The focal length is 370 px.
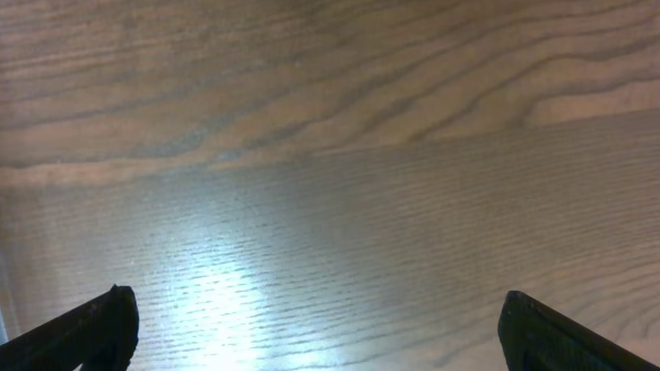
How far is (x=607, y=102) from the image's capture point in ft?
0.832

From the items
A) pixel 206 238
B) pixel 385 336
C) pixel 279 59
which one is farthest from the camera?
pixel 385 336

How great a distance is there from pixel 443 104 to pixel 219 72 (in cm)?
14.9

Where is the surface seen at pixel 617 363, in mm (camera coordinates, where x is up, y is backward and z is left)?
(-30, -62, -48)

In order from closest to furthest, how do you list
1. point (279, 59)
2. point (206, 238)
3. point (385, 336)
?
point (279, 59) → point (206, 238) → point (385, 336)

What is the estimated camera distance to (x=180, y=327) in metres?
0.269

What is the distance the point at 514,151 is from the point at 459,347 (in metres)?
0.155

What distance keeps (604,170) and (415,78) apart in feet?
0.497

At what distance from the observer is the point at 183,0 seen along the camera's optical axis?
22.4 cm

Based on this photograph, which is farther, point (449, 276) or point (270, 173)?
point (449, 276)

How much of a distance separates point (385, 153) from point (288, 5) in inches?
4.49

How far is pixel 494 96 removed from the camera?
248 mm

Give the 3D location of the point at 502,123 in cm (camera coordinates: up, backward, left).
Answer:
(4.2, -25.2, -11.7)

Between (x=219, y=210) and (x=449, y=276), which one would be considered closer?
(x=219, y=210)

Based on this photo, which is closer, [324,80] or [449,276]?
[324,80]

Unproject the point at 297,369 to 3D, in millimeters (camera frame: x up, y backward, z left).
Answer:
(-142, -282, 25)

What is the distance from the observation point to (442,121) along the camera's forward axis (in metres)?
0.250

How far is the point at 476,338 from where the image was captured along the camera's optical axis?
286mm

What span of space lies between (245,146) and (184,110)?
0.046 metres

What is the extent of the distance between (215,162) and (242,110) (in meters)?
0.040

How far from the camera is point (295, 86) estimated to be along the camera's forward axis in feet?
0.784

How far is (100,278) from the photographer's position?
25.8 cm

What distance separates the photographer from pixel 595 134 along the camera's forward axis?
0.258m
